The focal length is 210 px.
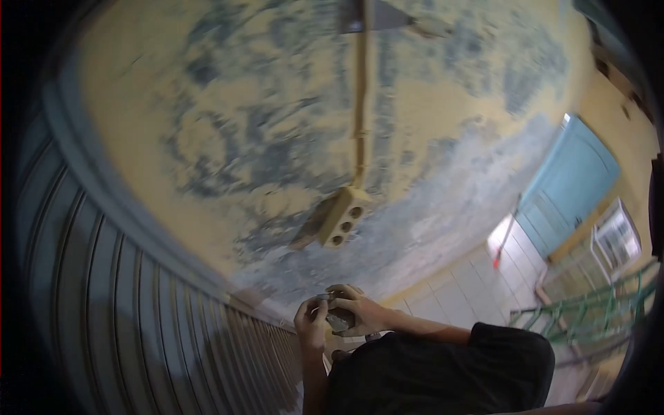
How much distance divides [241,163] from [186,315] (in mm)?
391

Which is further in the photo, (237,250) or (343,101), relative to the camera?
(237,250)

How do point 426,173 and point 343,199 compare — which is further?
point 426,173

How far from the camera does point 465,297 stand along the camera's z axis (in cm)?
177.9

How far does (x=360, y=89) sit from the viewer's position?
0.294 m

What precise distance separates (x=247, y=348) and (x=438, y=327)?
0.628m

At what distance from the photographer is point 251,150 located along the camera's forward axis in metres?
0.308

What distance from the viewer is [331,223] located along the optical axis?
1.553 feet

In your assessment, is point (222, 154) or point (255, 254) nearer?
point (222, 154)

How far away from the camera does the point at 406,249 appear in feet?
3.207

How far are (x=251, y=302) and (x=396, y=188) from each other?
0.718 metres

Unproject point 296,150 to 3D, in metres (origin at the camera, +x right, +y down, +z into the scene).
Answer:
(-0.074, -0.096, 0.343)

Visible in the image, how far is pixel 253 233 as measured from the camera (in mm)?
462

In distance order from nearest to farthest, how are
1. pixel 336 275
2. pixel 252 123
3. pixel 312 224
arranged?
pixel 252 123
pixel 312 224
pixel 336 275

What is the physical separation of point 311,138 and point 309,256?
409 mm

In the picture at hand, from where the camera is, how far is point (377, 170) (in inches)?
18.39

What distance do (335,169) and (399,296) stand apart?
1776 mm

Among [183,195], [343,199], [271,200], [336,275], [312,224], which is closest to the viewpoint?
[183,195]

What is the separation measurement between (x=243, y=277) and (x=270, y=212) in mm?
294

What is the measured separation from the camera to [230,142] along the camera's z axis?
280 millimetres

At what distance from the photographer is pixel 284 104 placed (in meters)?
0.275

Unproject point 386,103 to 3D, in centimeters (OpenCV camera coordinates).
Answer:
(8.0, -18.4, 33.7)

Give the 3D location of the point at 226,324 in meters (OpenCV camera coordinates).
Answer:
(-0.355, 0.363, 0.519)
